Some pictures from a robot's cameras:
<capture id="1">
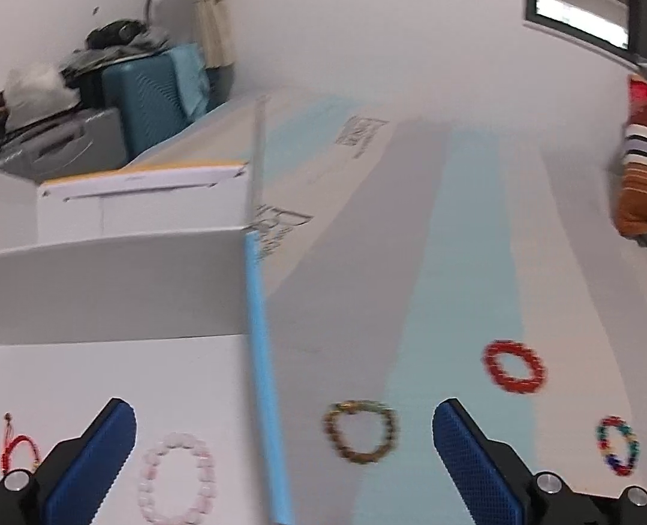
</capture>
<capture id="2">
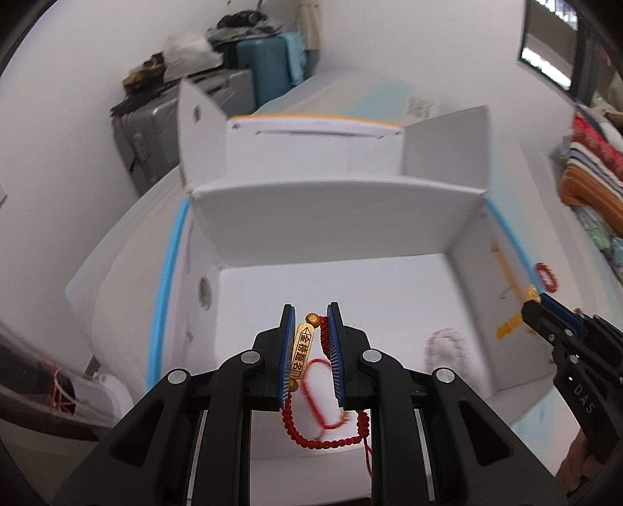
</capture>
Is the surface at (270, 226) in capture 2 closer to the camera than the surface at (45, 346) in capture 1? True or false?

True

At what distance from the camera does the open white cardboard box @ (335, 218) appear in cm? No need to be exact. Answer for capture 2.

24 cm

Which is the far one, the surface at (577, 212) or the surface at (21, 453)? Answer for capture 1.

The surface at (577, 212)

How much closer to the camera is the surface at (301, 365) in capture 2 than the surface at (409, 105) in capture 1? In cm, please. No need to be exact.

99 cm

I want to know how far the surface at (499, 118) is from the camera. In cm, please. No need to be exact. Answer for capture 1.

101 cm

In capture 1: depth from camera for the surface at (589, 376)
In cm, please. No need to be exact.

33 cm

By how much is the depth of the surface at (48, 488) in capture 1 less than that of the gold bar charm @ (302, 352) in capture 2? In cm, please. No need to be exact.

5 cm

